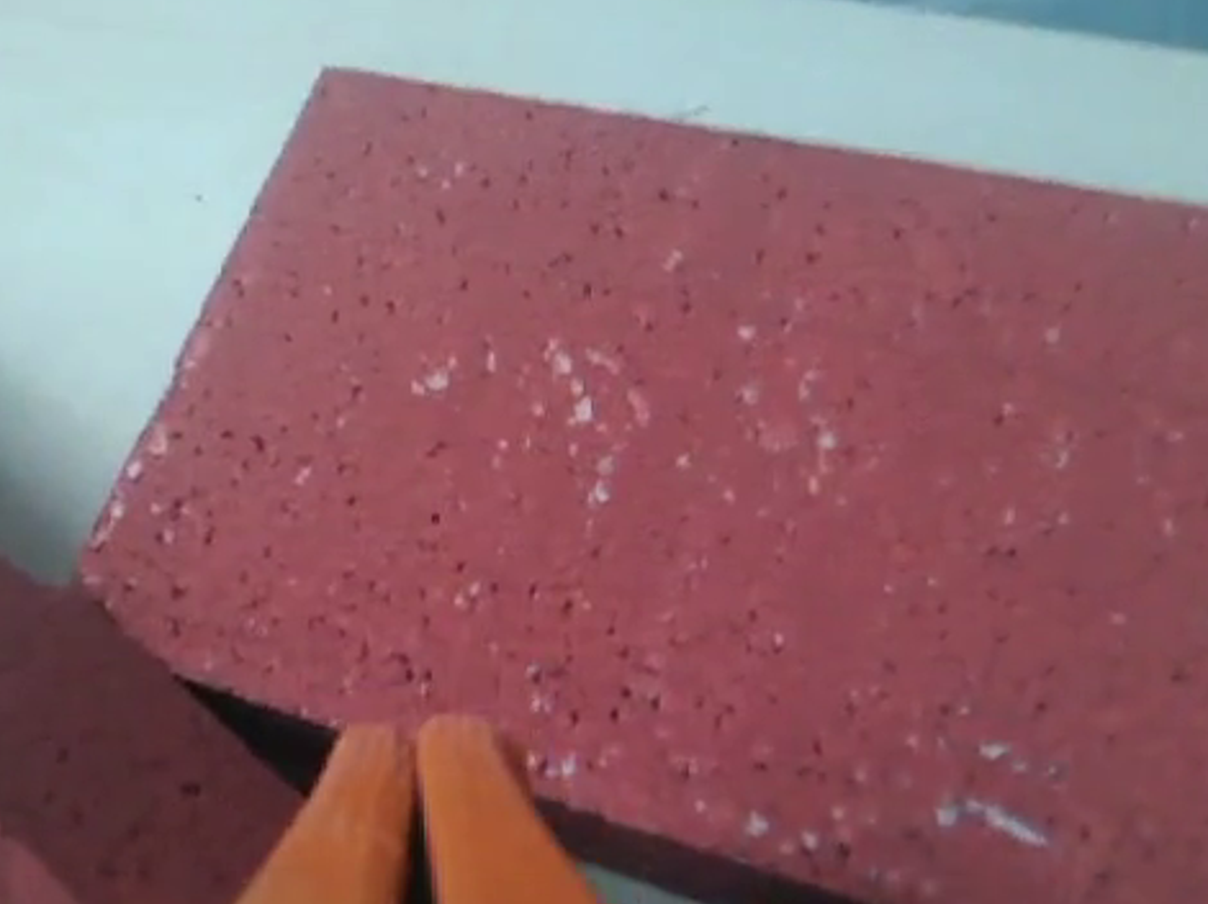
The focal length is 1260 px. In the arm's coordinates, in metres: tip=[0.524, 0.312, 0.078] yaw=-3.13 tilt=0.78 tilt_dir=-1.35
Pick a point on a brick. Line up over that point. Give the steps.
Brick: pixel (800, 481)
Going straight down, the gripper lands at: (490, 869)
Error right in the picture ≈ 0.046 m
Error up in the picture ≈ 0.054 m
Picture right, in the arm's axes = (cos(yaw), sin(yaw)) = (cos(-3.13), sin(-3.13)) = (-1.000, -0.012)
Picture up, in the arm's axes = (-sin(yaw), cos(yaw)) = (0.012, -1.000)
Move = error right * picture right + error up * picture up = 0.046 * (-1.000, -0.012) + 0.054 * (0.012, -1.000) = (-0.045, -0.055) m
New position = tip + move = (0.524, 0.312) + (-0.045, -0.055) = (0.479, 0.257) m
Distance to move = sqrt((-0.045)^2 + (-0.055)^2) = 0.071 m
Lined up before the move (within 0.02 m)? 0.071 >= 0.02, so no
